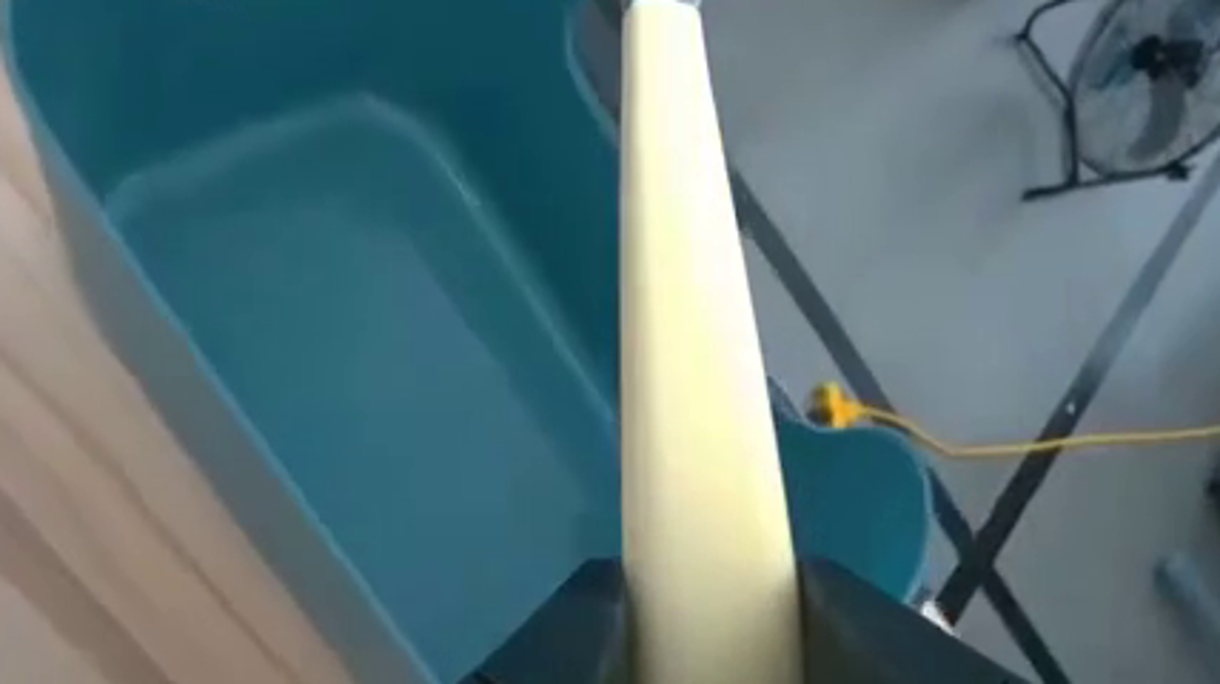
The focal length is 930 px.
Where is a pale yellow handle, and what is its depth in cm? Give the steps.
Position in the image: (711, 562)
Opposite edges: (621, 453), (772, 451)
Apparent size = sqrt((772 - 621)**2 + (453 - 451)**2) = 151 px
Physical size ~ 1.8 cm
Distance = focal length * physical size / apparent size = 930 * 1.8 / 151 = 11.1 cm
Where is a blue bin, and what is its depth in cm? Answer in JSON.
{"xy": [323, 132], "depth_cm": 35.2}
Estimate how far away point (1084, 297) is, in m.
2.431
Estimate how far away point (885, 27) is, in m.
2.188
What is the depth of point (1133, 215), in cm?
269.5
